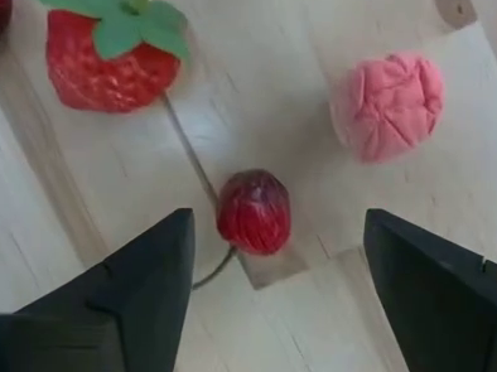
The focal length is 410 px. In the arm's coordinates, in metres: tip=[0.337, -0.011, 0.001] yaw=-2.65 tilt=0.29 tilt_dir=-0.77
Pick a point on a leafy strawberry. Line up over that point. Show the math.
Leafy strawberry: pixel (109, 51)
Going straight down, the gripper lands at: (292, 227)
Gap right in the image ~ -0.038 m
Gap up in the image ~ 0.042 m
Image right, in the arm's axes = (cos(yaw), sin(yaw)) = (cos(-2.65), sin(-2.65)) = (-0.882, -0.472)
Image up, in the arm's axes = (-sin(yaw), cos(yaw)) = (0.472, -0.882)
Move = gap right * image right + gap up * image up = -0.038 * (-0.882, -0.472) + 0.042 * (0.472, -0.882) = (0.053, -0.019) m
New position = tip + move = (0.337, -0.011) + (0.053, -0.019) = (0.390, -0.030) m
Distance to move = sqrt(0.053**2 + (-0.019)**2) = 0.056 m
Lined up before moving (within 0.02 m)? 0.056 >= 0.02, so no
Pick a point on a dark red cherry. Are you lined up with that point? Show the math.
Dark red cherry: pixel (254, 211)
Going straight down, the gripper lands at: (292, 227)
Gap right in the image ~ -0.010 m
Gap up in the image ~ 0.005 m
Image right, in the arm's axes = (cos(yaw), sin(yaw)) = (cos(-2.65), sin(-2.65)) = (-0.882, -0.472)
Image up, in the arm's axes = (-sin(yaw), cos(yaw)) = (0.472, -0.882)
Move = gap right * image right + gap up * image up = -0.010 * (-0.882, -0.472) + 0.005 * (0.472, -0.882) = (0.011, 0.000) m
New position = tip + move = (0.337, -0.011) + (0.011, 0.000) = (0.348, -0.011) m
Distance to move = sqrt(0.011**2 + 0.000**2) = 0.011 m
Lined up (within 0.02 m)? 0.011 < 0.02, so yes
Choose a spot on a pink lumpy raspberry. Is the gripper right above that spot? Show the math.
Pink lumpy raspberry: pixel (389, 104)
Going straight down, the gripper lands at: (292, 227)
Gap right in the image ~ 0.021 m
Gap up in the image ~ 0.032 m
Image right, in the arm's axes = (cos(yaw), sin(yaw)) = (cos(-2.65), sin(-2.65)) = (-0.882, -0.472)
Image up, in the arm's axes = (-sin(yaw), cos(yaw)) = (0.472, -0.882)
Move = gap right * image right + gap up * image up = 0.021 * (-0.882, -0.472) + 0.032 * (0.472, -0.882) = (-0.003, -0.038) m
New position = tip + move = (0.337, -0.011) + (-0.003, -0.038) = (0.334, -0.049) m
Distance to move = sqrt((-0.003)**2 + (-0.038)**2) = 0.038 m
Lined up (within 0.02 m)? 0.038 >= 0.02, so no
